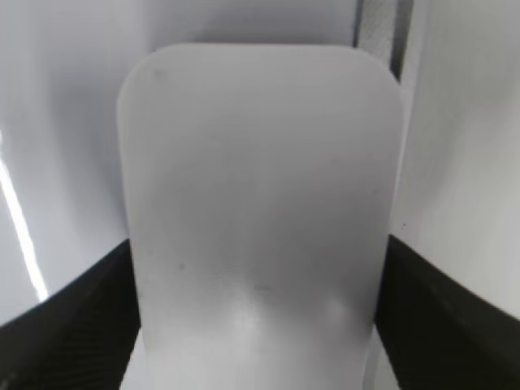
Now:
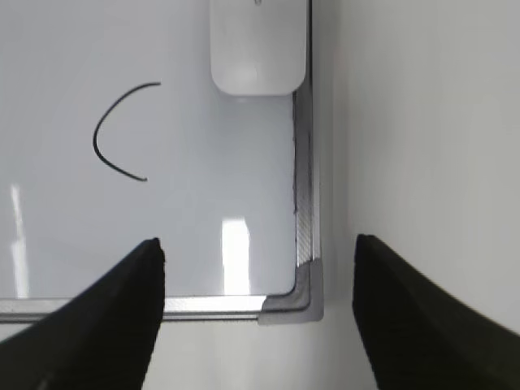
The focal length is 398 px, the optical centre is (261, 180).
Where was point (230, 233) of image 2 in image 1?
out of view
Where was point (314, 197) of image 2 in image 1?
out of view
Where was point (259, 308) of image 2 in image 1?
out of view
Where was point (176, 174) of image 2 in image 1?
out of view
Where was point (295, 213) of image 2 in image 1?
out of view
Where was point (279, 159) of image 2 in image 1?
out of view
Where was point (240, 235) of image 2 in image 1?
out of view
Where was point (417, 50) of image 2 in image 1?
out of view
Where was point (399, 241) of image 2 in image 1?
out of view
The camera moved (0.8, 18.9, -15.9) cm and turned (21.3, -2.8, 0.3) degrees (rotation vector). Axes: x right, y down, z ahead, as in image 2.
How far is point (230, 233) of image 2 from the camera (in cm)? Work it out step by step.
In image 1: out of view, so can't triangulate
Depth ≈ 29.0 cm
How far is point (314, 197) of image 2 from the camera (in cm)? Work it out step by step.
In image 1: out of view, so can't triangulate
Depth ≈ 28.6 cm
